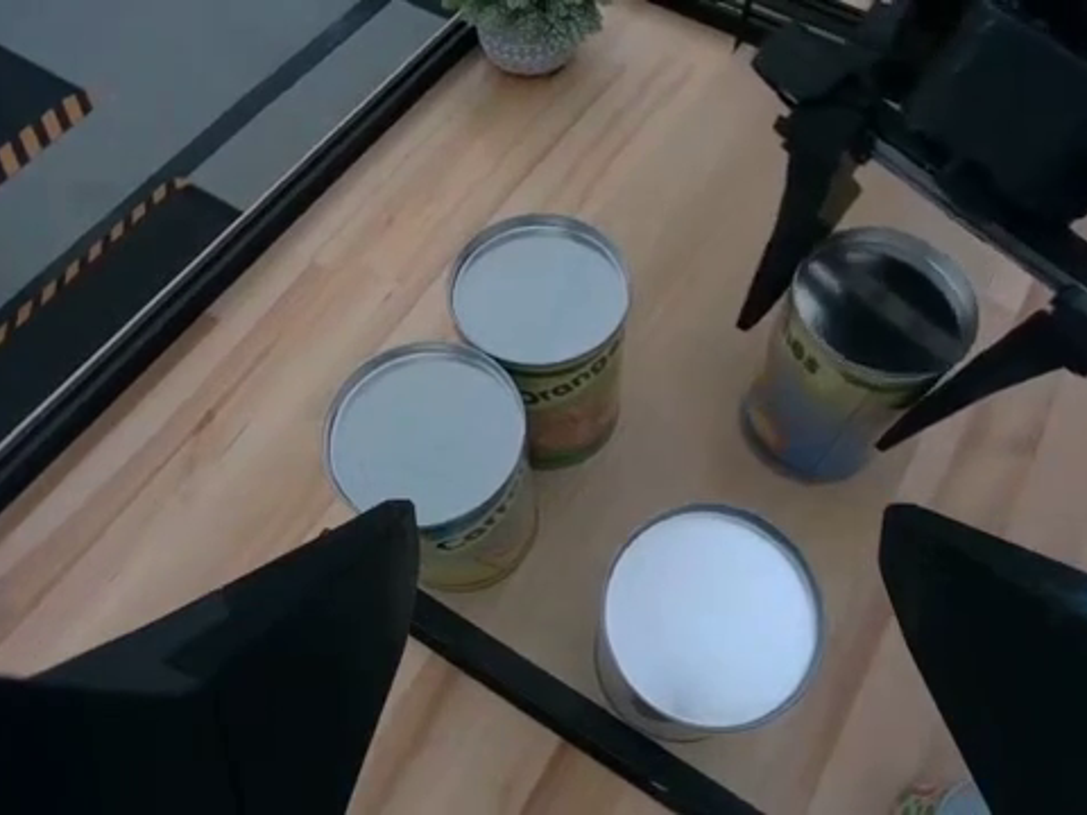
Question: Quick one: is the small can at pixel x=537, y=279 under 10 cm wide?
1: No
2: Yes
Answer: 2

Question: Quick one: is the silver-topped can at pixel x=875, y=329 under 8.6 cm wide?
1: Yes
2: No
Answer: 1

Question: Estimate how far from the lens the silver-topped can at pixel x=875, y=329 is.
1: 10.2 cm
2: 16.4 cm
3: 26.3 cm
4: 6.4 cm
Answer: 3

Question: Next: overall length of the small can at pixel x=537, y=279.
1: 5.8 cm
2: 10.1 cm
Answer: 2

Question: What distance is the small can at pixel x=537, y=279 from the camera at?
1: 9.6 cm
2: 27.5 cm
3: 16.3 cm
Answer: 2

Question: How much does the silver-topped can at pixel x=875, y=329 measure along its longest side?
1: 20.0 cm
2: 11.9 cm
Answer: 2

